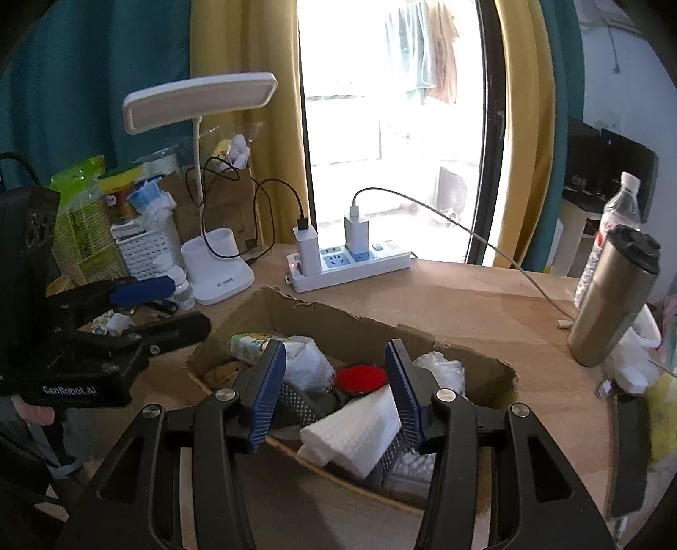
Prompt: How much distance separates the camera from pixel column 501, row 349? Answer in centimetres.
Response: 25.8 centimetres

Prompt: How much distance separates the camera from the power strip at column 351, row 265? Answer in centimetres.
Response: 38.3 centimetres

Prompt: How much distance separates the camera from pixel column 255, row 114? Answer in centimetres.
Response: 44.5 centimetres

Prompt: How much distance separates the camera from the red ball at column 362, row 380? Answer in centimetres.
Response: 20.6 centimetres

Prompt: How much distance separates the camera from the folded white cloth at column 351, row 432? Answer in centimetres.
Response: 14.3 centimetres

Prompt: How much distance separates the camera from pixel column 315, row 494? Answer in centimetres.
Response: 15.8 centimetres

